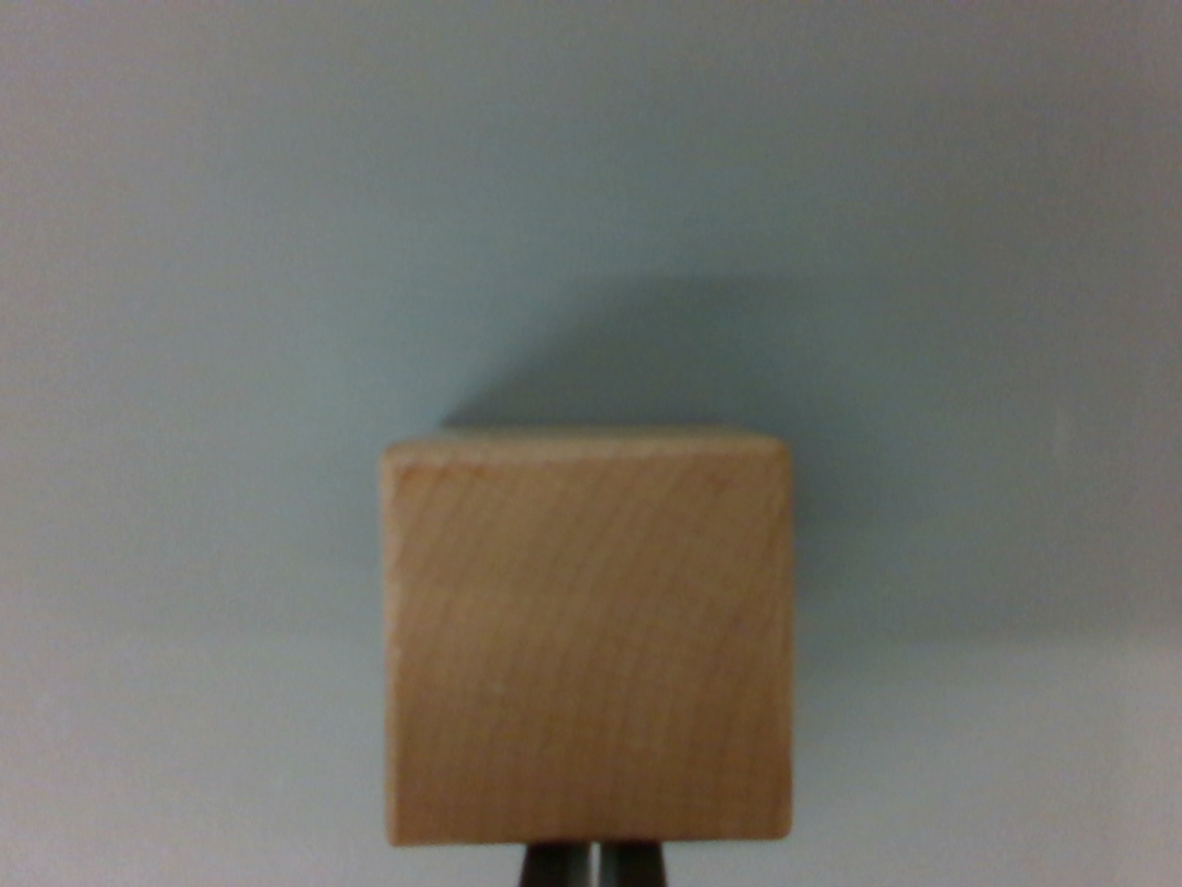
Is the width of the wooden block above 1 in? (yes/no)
yes
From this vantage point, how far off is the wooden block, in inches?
4.7 in
